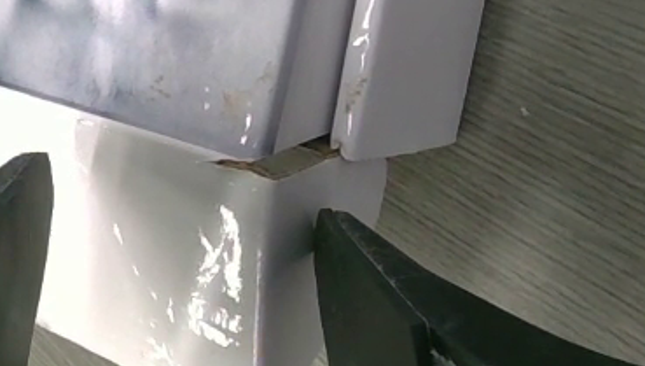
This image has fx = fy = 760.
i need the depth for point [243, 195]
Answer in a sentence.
The depth is 0.137 m.

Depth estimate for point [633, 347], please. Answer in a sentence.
That's 0.191 m.

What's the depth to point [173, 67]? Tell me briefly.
0.143 m from the camera.

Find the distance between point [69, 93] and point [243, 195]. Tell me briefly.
Looks like 0.049 m.

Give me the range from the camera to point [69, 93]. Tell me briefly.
Roughly 0.156 m.

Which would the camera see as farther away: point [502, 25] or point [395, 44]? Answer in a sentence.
It's point [502, 25].

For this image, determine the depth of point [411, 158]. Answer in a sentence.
Its depth is about 0.212 m.

